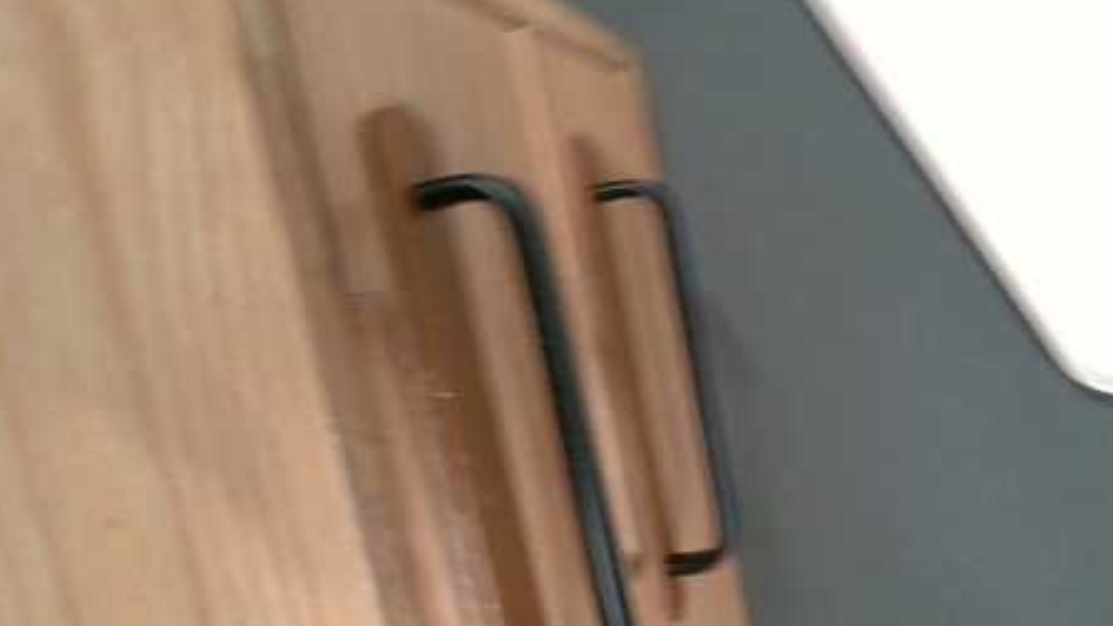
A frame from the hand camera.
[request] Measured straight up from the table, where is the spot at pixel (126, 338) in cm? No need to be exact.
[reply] 33
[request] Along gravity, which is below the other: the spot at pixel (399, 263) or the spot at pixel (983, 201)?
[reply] spot at pixel (983, 201)
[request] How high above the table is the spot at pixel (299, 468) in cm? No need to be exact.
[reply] 34
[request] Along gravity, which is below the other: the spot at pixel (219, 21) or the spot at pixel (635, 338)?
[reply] spot at pixel (635, 338)
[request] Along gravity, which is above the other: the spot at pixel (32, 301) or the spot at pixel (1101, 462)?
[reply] spot at pixel (32, 301)
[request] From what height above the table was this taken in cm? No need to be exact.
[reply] 51
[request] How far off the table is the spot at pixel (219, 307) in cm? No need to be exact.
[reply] 33
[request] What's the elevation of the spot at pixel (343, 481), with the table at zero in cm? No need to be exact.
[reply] 34
